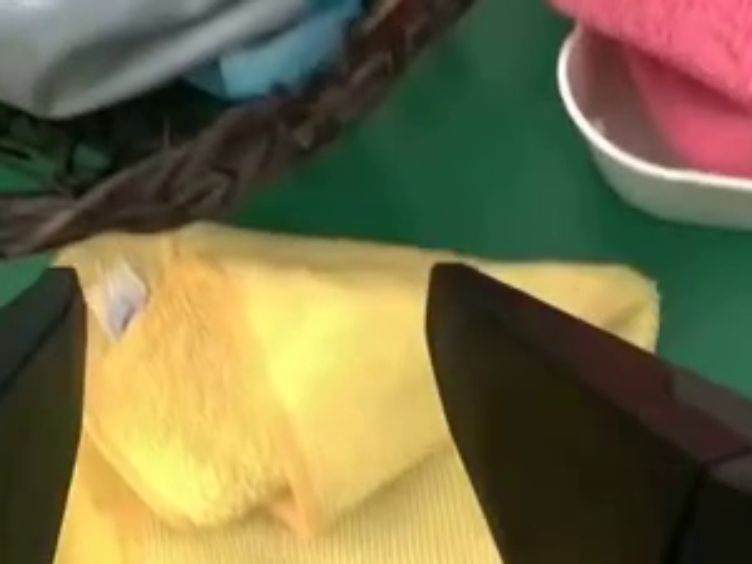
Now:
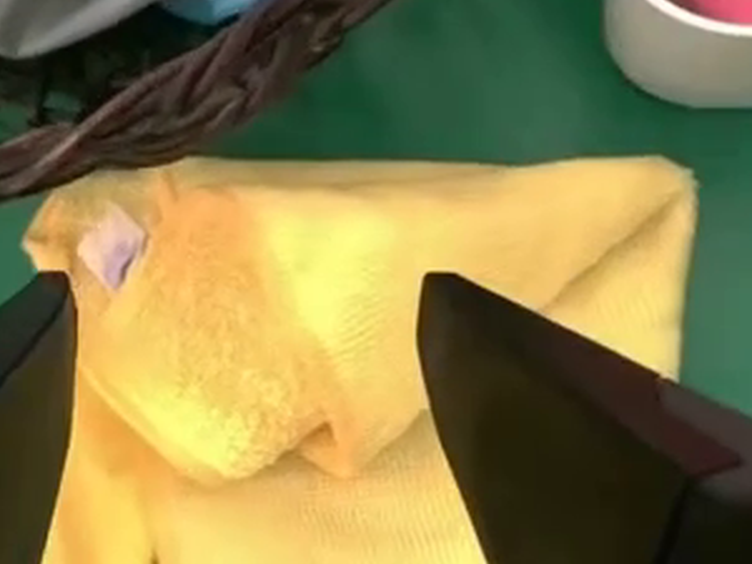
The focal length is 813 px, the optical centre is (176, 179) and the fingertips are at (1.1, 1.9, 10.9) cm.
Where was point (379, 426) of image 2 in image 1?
[339, 492]
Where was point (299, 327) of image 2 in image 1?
[273, 391]
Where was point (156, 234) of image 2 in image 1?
[157, 291]
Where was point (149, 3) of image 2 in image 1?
[172, 78]
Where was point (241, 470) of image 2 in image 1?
[211, 519]
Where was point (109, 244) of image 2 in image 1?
[114, 294]
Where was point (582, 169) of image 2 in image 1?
[553, 271]
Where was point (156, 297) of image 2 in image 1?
[152, 349]
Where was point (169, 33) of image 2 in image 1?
[191, 103]
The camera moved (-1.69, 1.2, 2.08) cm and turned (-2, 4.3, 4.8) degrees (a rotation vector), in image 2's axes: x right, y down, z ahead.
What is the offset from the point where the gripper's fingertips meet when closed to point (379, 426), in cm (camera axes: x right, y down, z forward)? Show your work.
Same point in image 1: (339, 492)
Lens distortion: small
Corrected for the turn = (339, 492) rotated by (2, -4.3, -4.8) degrees = (298, 444)
Parallax in x = 298 - 379 = -81 px
Pixels from centre = 298 - 176 = 122 px
Depth = (focal length * move right - pixels from centre * move ahead) / parallax = (813 * (-1.69) - 122 * 2.08) / (-81) = (-1373.97 - 253.76) / (-81) = -1627.73 / (-81) = 20.1 cm
Right of the camera = (x - centre x) * depth / focal length = (379 - 176) * 20.1 / 813 = 5.0 cm
Down from the camera = (y - centre y) * depth / focal length = (426 - 179) * 20.1 / 813 = 6.1 cm
Offset = (right, down, depth) - fingertips = (5.0, 6.1, 20.1) - (1.1, 1.9, 10.9) = (3.9, 4.2, 9.2) cm
Between the fingers? no
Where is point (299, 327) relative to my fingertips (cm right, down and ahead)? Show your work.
Same point in image 1: (273, 391)
Lens distortion: small
Corrected for the turn = (273, 391) rotated by (2, -4.3, -4.8) degrees = (227, 353)
Parallax in x = 227 - 299 = -72 px
Pixels from centre = 227 - 176 = 51 px
Depth = (focal length * move right - pixels from centre * move ahead) / parallax = (813 * (-1.69) - 51 * 2.08) / (-72) = (-1373.97 - 106.08) / (-72) = -1480.05 / (-72) = 20.6 cm
Right of the camera = (x - centre x) * depth / focal length = (299 - 176) * 20.6 / 813 = 3.1 cm
Down from the camera = (y - centre y) * depth / focal length = (327 - 179) * 20.6 / 813 = 3.8 cm
Offset = (right, down, depth) - fingertips = (3.1, 3.8, 20.6) - (1.1, 1.9, 10.9) = (2.0, 1.9, 9.7) cm
Between the fingers? no
